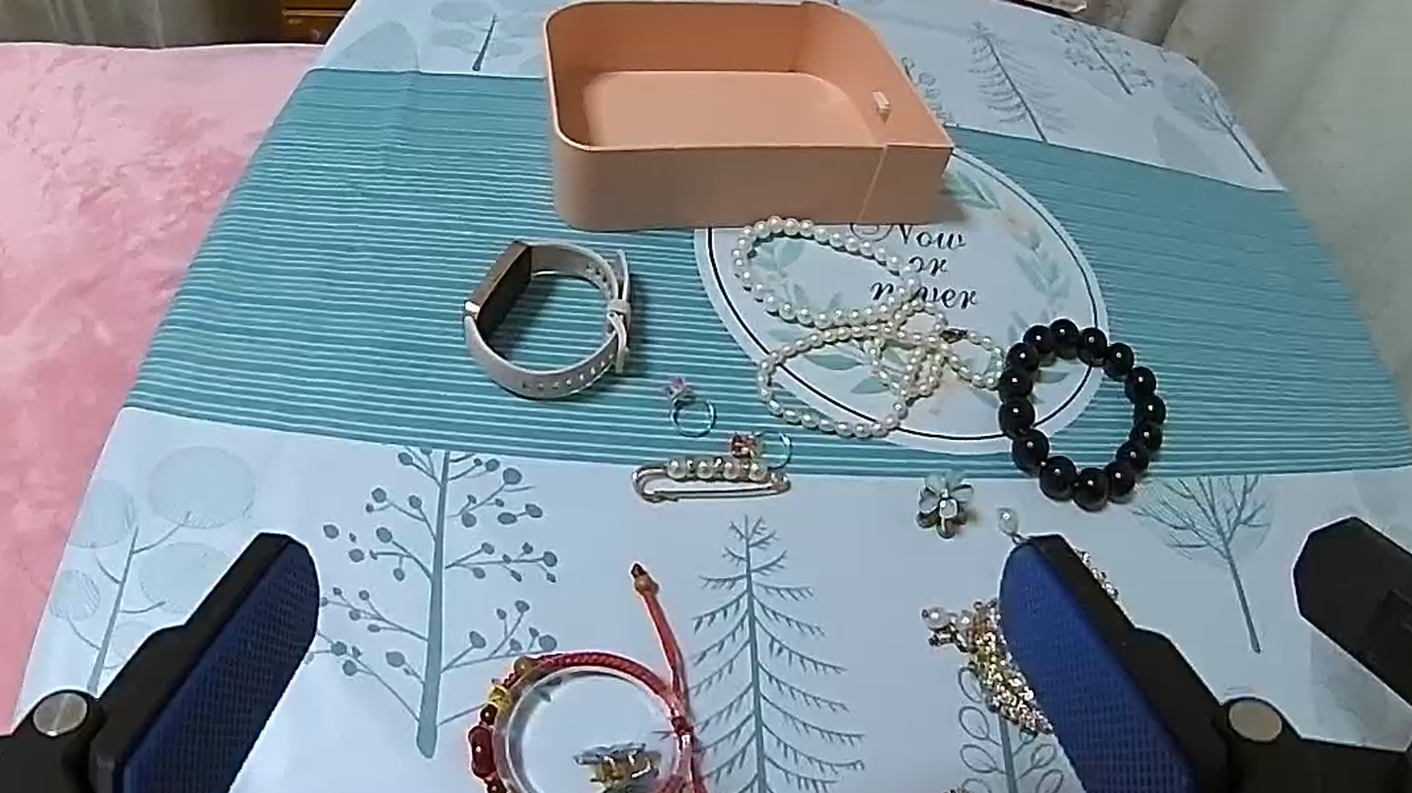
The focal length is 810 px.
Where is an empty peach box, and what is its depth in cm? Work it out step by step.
Pixel: (735, 113)
Opposite edges: (548, 117), (931, 108)
Size in pixels = √((931 − 548)² + (117 − 108)²) = 383 px
Physical size ≈ 18.7 cm
Depth = focal length × physical size / size in pixels = 810 × 18.7 / 383 = 39.5 cm
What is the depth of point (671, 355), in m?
0.31
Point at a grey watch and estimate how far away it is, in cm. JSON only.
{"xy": [546, 320], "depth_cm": 31.7}
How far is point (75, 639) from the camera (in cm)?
20.7
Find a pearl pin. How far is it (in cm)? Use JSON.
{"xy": [708, 476], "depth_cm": 27.5}
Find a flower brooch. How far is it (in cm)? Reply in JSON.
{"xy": [945, 505], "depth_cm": 27.3}
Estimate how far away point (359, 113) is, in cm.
39.2
